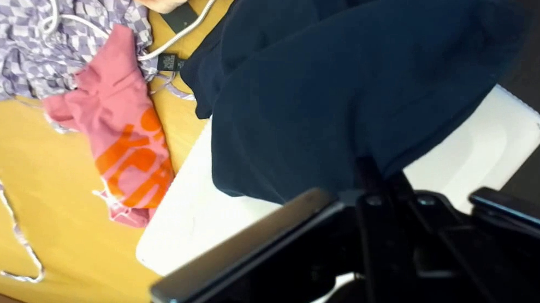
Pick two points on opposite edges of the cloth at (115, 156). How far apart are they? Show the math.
Actual size ≈ 22.9 cm
Edges: (86, 64), (137, 226)
Size in pixels = √((137 - 86)² + (226 - 64)²) = 170 px
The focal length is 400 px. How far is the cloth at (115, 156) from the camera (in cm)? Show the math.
Distance = focal length × actual size / size in pixels = 400 × 22.9 / 170 = 53.9 cm
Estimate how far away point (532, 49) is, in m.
1.20
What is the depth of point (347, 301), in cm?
9.5
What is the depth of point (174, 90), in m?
0.53
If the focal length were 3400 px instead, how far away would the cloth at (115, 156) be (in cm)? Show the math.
Distance = focal length × actual size / size in pixels = 3400 × 22.9 / 170 = 458.0 cm
